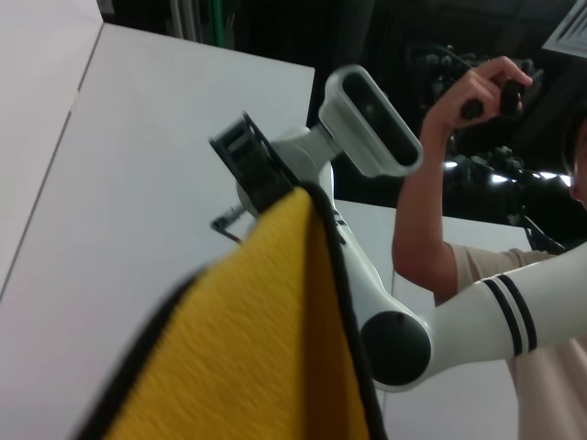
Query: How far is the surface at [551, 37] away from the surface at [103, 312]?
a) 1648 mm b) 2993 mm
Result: b
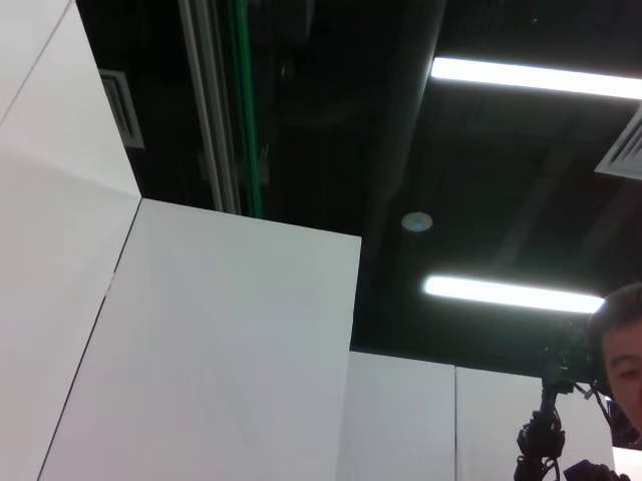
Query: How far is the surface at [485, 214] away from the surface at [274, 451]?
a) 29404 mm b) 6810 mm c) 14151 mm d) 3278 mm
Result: d
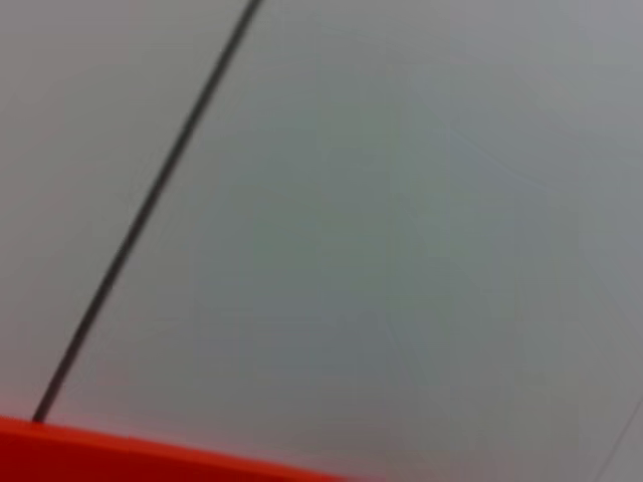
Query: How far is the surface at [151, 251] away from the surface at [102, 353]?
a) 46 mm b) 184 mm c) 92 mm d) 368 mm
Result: a
